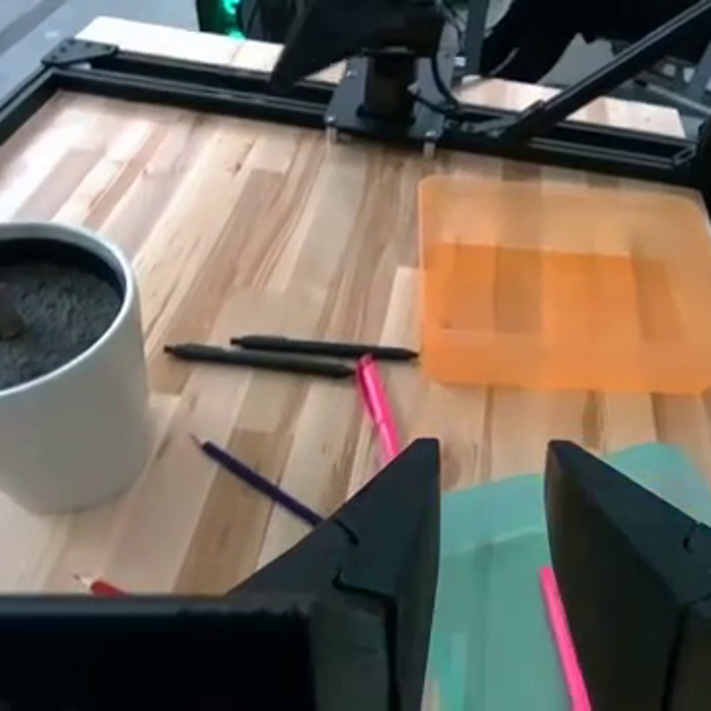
Facing the camera, which way do I nudge the black pen seen at <188, 352> so it gets nearer the pink pen seen at <372, 392>, my left or right?
Options: right | left
left
If things can only be pushed rightward in the camera's view, which of the pink pen seen at <372, 392> or the black pen seen at <188, 352> should be pushed to widen the gap between them?
Options: the black pen | the pink pen
the pink pen
Would the part of the white pot seen at <48, 435> survive a crop that discards the right half of the image?
Options: no | yes
yes
